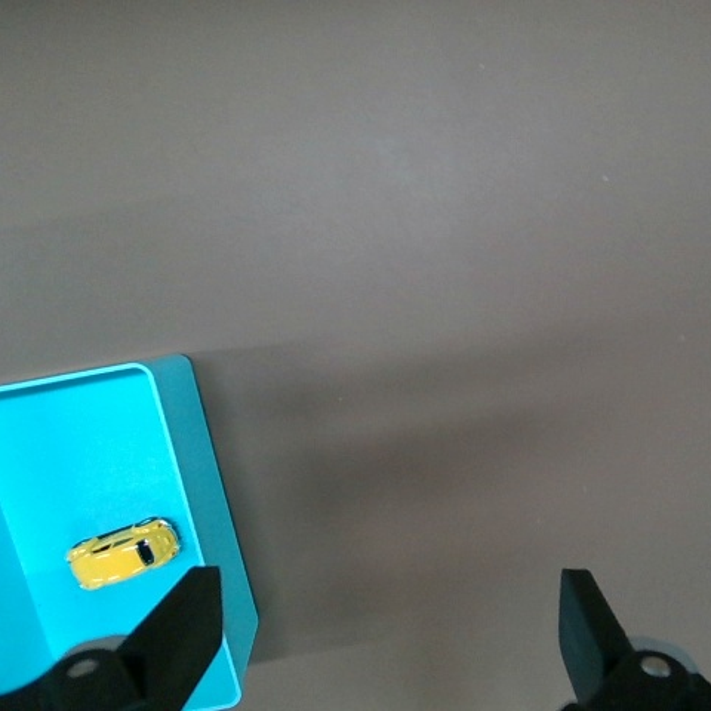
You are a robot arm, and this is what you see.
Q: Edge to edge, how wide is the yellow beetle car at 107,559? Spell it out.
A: Five centimetres
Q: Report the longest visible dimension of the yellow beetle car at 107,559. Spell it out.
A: Ten centimetres
